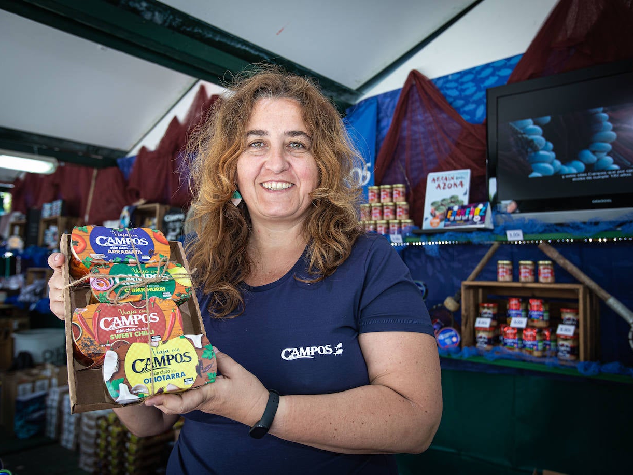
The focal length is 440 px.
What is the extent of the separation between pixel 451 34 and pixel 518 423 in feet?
9.17

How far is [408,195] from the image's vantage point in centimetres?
342

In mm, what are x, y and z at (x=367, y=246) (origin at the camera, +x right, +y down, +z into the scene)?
(130, 23, 1115)

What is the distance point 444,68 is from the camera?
3.36 meters

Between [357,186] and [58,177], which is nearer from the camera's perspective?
[357,186]

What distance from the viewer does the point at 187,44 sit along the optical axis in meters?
2.89

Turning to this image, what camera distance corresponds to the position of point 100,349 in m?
0.79

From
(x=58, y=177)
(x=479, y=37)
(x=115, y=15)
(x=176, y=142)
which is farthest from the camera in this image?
(x=58, y=177)

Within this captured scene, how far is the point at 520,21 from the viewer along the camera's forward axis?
9.77ft

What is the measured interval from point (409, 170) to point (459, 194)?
507 millimetres

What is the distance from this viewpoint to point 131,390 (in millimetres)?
744

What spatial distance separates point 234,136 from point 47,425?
15.1 ft

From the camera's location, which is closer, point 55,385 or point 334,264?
point 334,264

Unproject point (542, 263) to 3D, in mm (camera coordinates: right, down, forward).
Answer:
(1340, 152, 2598)

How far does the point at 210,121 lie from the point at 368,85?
8.54ft

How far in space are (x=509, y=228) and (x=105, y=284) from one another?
2468 mm

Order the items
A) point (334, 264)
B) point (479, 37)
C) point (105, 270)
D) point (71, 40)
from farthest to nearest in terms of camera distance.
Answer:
point (71, 40) > point (479, 37) > point (334, 264) > point (105, 270)

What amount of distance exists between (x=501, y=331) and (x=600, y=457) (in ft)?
2.71

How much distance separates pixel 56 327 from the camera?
7.18 metres

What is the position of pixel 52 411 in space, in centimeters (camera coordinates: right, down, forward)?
(-264, 174, 443)

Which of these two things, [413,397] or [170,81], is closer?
[413,397]

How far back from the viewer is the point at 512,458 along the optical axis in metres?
2.77

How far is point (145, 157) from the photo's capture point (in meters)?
5.14
